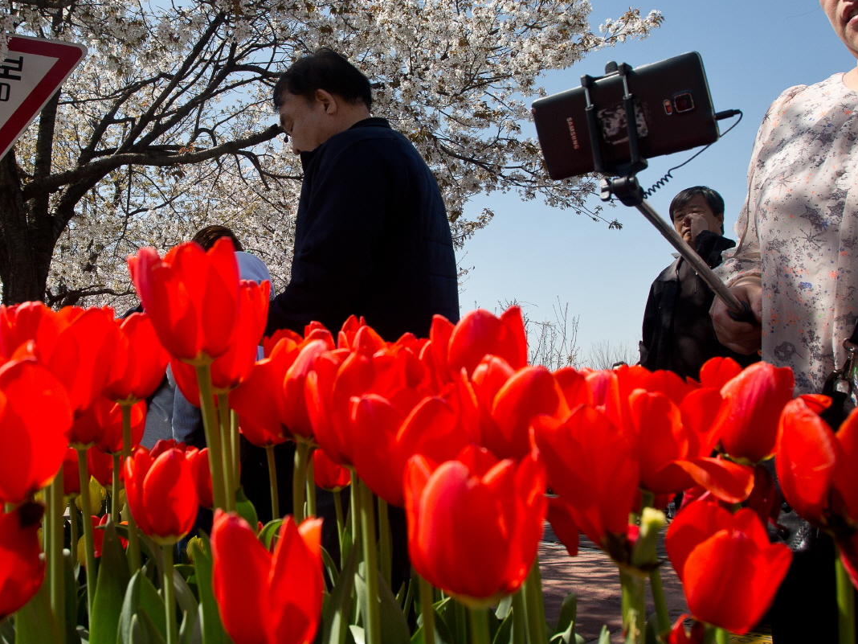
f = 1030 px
Tell me the distance between the camera and the selfie stick at (637, 197). Give it in centimeters. Number only.
Answer: 84.9
